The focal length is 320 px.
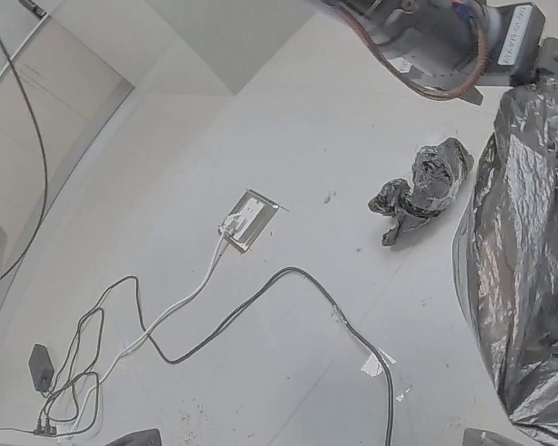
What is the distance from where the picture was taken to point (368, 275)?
1.475 ft

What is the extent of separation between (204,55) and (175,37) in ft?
0.33

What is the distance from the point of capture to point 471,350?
317 mm

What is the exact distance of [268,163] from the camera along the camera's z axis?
2.415 ft

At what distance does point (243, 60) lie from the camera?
3.226 feet

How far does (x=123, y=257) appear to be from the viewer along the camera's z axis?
943 mm

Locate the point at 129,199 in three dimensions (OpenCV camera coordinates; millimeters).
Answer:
(-551, -98, 1135)

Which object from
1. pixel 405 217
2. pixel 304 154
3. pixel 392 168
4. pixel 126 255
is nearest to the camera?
pixel 405 217

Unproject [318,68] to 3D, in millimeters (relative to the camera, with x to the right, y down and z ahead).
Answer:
(101, -423, 837)

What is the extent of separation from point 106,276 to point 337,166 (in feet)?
2.67

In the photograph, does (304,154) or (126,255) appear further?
(126,255)

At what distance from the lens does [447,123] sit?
507 mm

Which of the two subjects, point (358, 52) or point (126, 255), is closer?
point (358, 52)

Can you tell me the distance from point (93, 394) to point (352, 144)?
898mm

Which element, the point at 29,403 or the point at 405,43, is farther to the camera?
the point at 29,403

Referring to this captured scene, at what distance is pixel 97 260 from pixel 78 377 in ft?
1.36

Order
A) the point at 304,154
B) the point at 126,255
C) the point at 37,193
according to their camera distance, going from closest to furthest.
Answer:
1. the point at 304,154
2. the point at 126,255
3. the point at 37,193

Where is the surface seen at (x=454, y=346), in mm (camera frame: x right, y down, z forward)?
(213, 145, 330)

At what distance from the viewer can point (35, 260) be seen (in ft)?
5.57

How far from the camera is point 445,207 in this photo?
1.319 feet

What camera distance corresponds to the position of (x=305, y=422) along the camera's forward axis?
0.39 meters

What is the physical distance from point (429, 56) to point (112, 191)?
4.514 feet

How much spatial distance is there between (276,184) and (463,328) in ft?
1.51
